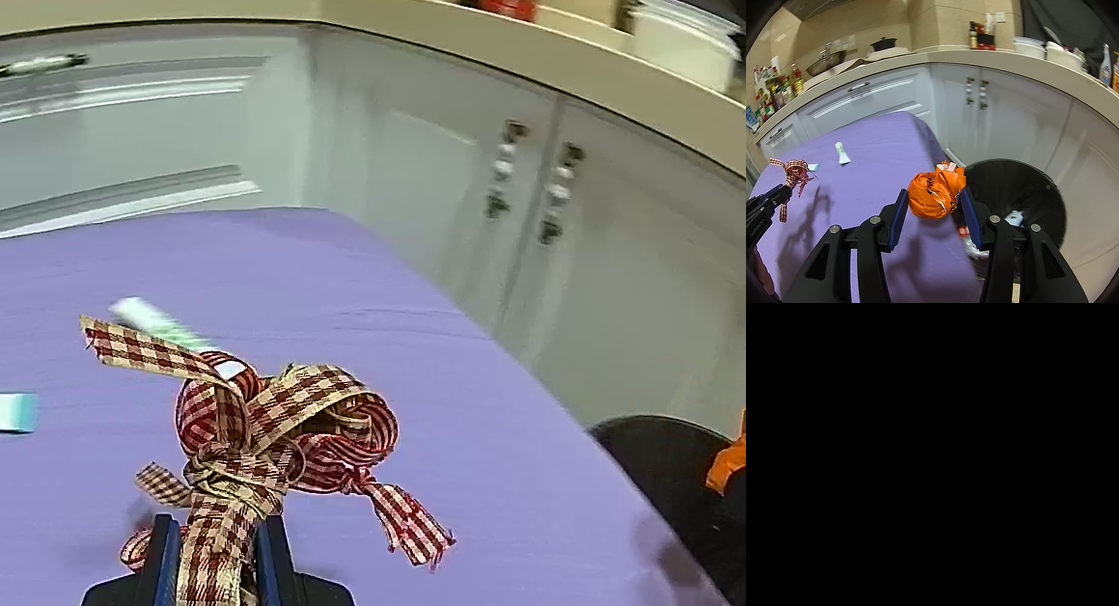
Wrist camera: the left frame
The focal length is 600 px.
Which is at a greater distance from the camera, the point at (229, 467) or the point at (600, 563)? point at (600, 563)
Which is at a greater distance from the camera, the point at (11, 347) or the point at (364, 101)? point at (364, 101)
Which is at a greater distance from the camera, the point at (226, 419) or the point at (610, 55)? point at (610, 55)
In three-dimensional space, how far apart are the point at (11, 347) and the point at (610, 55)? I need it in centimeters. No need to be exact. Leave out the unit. 57
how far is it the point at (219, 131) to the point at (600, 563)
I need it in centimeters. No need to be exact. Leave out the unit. 76
